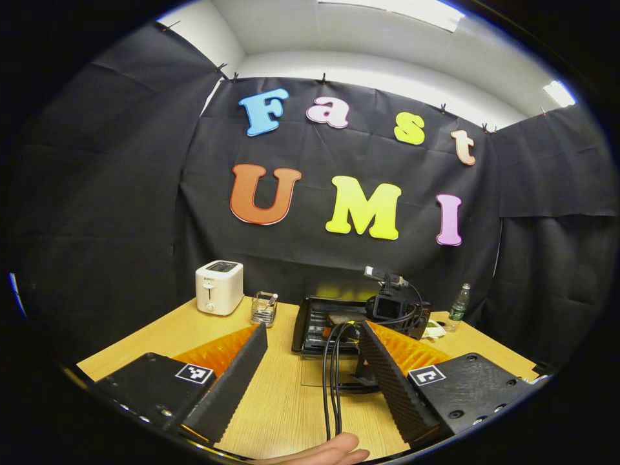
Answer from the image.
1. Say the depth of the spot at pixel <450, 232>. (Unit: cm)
Depth: 85.4 centimetres.
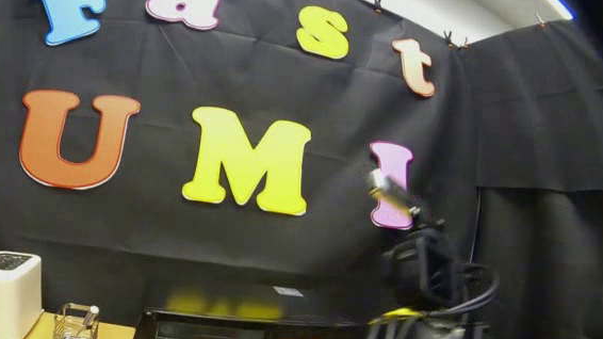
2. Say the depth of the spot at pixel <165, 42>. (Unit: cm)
Depth: 86.5 centimetres.
